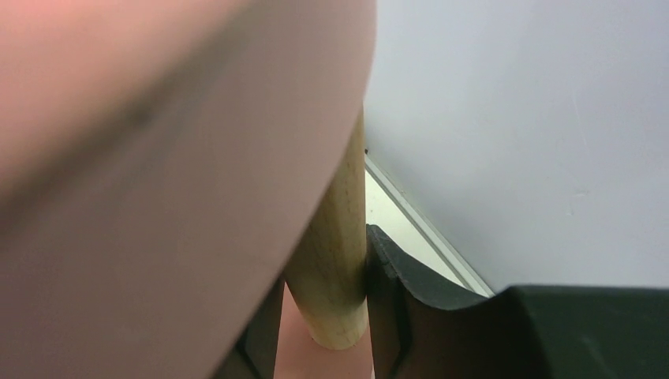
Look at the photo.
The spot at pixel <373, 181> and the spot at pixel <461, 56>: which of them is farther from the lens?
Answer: Probably the spot at pixel <373, 181>.
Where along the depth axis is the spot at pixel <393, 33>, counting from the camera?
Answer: It's 0.370m away.
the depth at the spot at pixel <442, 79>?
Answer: 0.327m.
